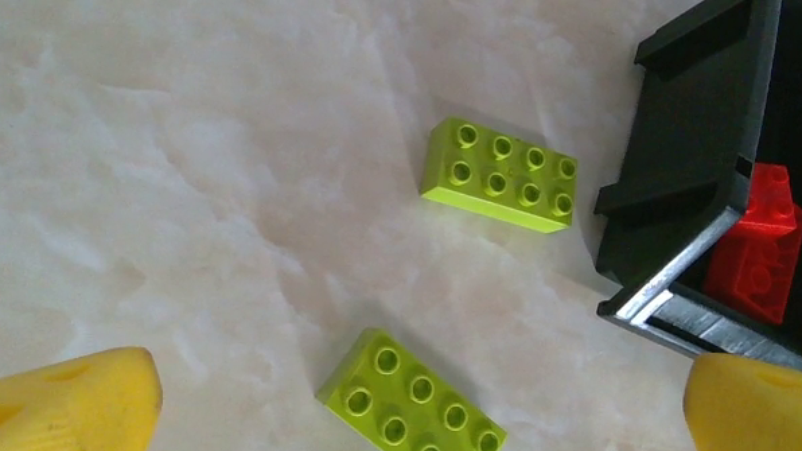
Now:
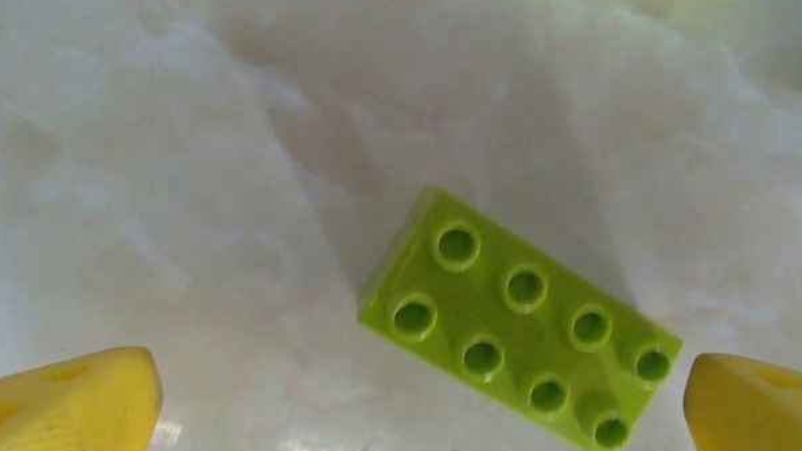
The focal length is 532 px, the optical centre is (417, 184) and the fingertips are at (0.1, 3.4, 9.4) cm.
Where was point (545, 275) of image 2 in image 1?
[433, 383]
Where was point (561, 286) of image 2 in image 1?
[441, 391]
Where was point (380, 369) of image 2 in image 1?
[322, 450]
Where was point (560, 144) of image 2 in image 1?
[444, 310]
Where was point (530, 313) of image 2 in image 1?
[424, 403]
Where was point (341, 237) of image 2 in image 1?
[310, 356]
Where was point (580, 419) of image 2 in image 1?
out of view
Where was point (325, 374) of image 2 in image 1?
out of view
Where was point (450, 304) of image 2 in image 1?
[379, 396]
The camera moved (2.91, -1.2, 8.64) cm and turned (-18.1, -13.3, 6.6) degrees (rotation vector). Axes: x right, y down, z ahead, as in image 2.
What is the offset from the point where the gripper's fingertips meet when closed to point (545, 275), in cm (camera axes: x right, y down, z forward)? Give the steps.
Same point in image 1: (433, 383)
Lens distortion: small
With the camera's turn undone = (433, 383) rotated by (18.1, 13.3, -6.6) degrees = (568, 200)
Parallax in y = 200 - 275 = -75 px
Pixels from centre = 200 - 184 = 16 px
Depth = (focal length · move down - pixels from centre · move ahead) / parallax = (532 · (-1.2) - 16 · 8.64) / (-75) = (-638.4 - 138.24) / (-75) = -776.64 / (-75) = 10.4 cm
Right of the camera = (x - centre x) · depth / focal length = (545 - 417) · 10.4 / 532 = 2.5 cm
Down from the camera = (y - centre y) · depth / focal length = (275 - 184) · 10.4 / 532 = 1.8 cm
Offset = (right, down, depth) - fingertips = (2.5, 1.8, 10.4) - (0.1, 3.4, 9.4) = (2.4, -1.6, 1.0) cm
Between the fingers? no
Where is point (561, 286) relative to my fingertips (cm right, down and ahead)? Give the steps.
Same point in image 1: (441, 391)
Lens distortion: small
With the camera's turn undone = (441, 391) rotated by (18.1, 13.3, -6.6) degrees = (577, 207)
Parallax in y = 207 - 286 = -79 px
Pixels from centre = 207 - 184 = 23 px
Depth = (focal length · move down - pixels from centre · move ahead) / parallax = (532 · (-1.2) - 23 · 8.64) / (-79) = (-638.4 - 198.72) / (-79) = -837.12 / (-79) = 10.6 cm
Right of the camera = (x - centre x) · depth / focal length = (561 - 417) · 10.6 / 532 = 2.9 cm
Down from the camera = (y - centre y) · depth / focal length = (286 - 184) · 10.6 / 532 = 2.0 cm
Offset = (right, down, depth) - fingertips = (2.9, 2.0, 10.6) - (0.1, 3.4, 9.4) = (2.8, -1.4, 1.2) cm
Between the fingers? no
